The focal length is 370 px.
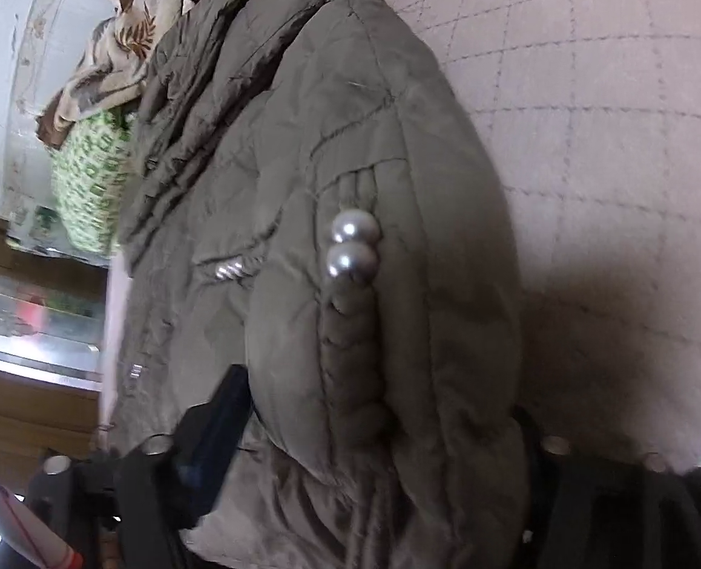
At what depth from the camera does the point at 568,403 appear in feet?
0.31

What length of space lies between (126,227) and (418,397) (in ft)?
1.58

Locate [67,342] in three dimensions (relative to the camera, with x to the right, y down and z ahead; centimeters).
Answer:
(-104.4, 22.3, 107.2)

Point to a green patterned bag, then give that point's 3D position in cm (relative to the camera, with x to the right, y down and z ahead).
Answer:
[92,182], at (-59.6, -22.9, 68.4)

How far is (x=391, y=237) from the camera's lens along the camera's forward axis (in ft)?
0.34

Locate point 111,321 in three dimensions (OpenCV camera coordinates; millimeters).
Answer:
(-606, 98, 804)

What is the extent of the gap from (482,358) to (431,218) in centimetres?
4.2

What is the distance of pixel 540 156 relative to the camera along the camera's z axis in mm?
113

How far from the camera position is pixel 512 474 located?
71 mm

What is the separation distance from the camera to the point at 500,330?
0.308 feet

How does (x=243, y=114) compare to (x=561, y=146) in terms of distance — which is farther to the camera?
(x=243, y=114)

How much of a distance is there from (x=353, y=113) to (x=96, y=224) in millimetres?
943

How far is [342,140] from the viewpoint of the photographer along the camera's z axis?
0.14 metres

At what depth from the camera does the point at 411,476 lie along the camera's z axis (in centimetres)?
8.0

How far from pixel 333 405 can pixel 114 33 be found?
34.94 inches

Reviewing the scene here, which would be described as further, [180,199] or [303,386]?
[180,199]

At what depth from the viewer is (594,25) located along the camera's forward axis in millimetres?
96

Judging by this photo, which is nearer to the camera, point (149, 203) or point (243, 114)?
point (243, 114)
